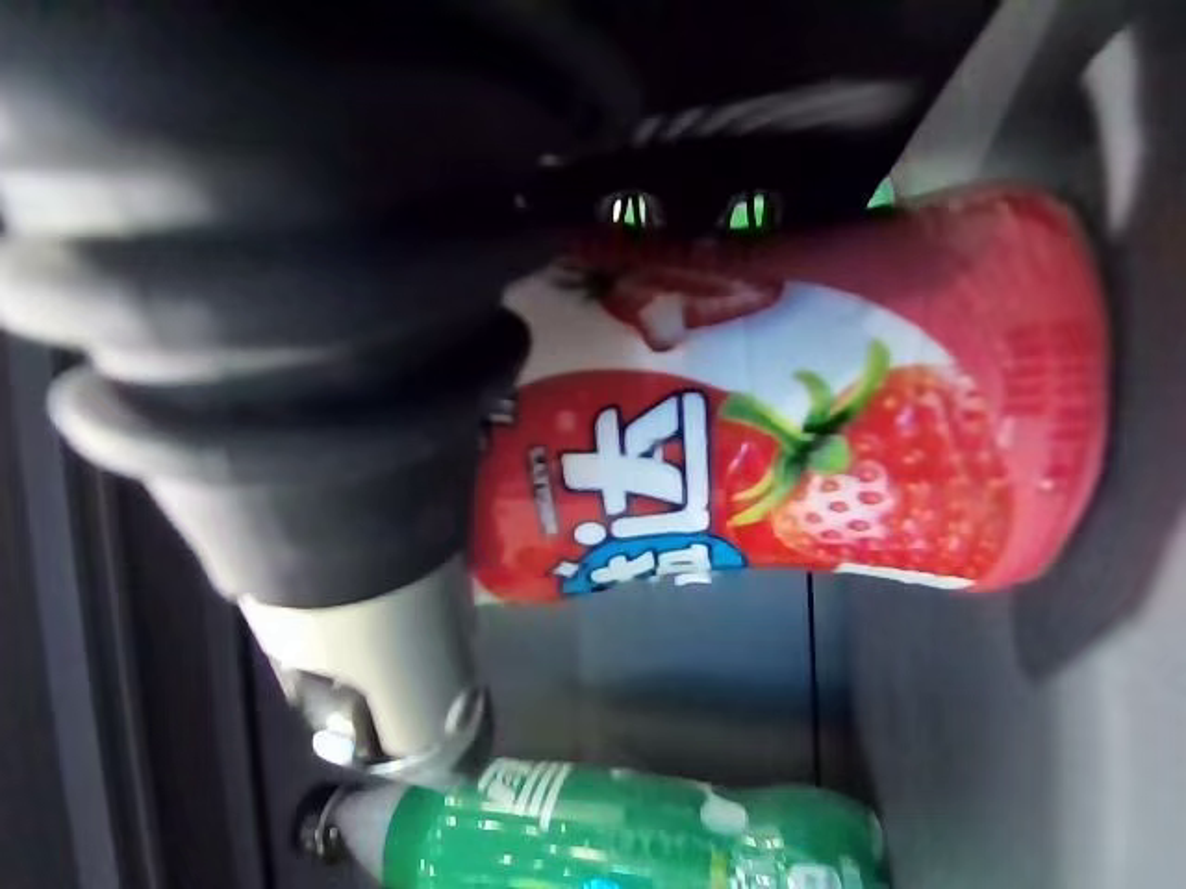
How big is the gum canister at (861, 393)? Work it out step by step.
Physical size ≈ 7.3 cm
Endpoints: (513, 403), (1107, 386)
Size in pixels = √((1107 − 513)² + (403 − 386)²) = 594 px
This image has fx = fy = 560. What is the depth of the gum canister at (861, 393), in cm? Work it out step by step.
Distance from the camera = focal length × physical size ÷ size in pixels = 560 × 7.3 ÷ 594 = 6.9 cm
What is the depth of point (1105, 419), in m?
0.07
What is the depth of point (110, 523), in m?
0.25
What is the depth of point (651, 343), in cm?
7.7
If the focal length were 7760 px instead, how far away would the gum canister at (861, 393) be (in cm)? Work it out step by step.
Distance from the camera = focal length × physical size ÷ size in pixels = 7760 × 7.3 ÷ 594 = 95.4 cm
